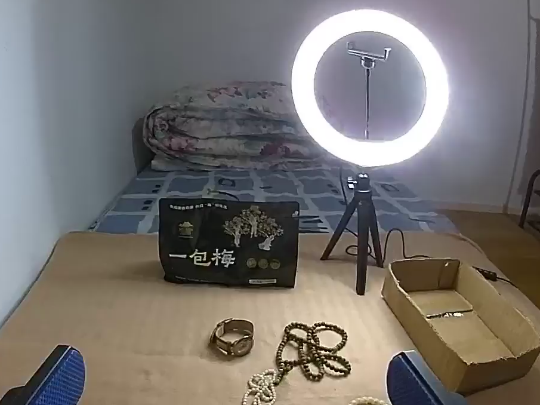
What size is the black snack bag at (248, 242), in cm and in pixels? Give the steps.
Physical size ≈ 23.2 cm
Edge pixels: (159, 239), (297, 244)
Apparent size = sqrt((297 - 159)^2 + (244 - 239)^2) = 138 px
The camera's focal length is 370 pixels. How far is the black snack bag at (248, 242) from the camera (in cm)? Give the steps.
Depth = focal length * physical size / apparent size = 370 * 23.2 / 138 = 62.2 cm
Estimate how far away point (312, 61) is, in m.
0.512
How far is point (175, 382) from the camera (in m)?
0.428
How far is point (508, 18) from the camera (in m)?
1.371
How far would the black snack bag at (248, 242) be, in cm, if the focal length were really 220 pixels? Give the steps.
Depth = focal length * physical size / apparent size = 220 * 23.2 / 138 = 37.0 cm
